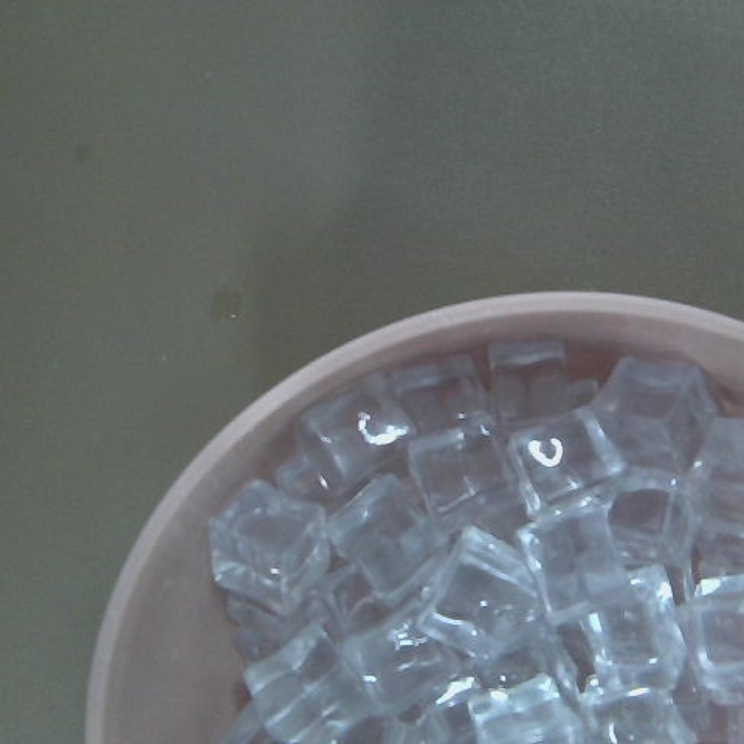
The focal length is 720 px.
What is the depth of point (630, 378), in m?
0.18
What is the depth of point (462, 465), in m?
0.18
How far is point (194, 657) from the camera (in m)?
0.19
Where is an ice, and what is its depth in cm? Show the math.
Pixel: (270, 557)
Edges: (211, 519), (322, 571)
Size in the image = sqrt((322 - 211)^2 + (571 - 519)^2) = 123 px
Actual size: about 3.1 cm
Depth = focal length * actual size / size in the image = 720 * 3.1 / 123 = 18.1 cm
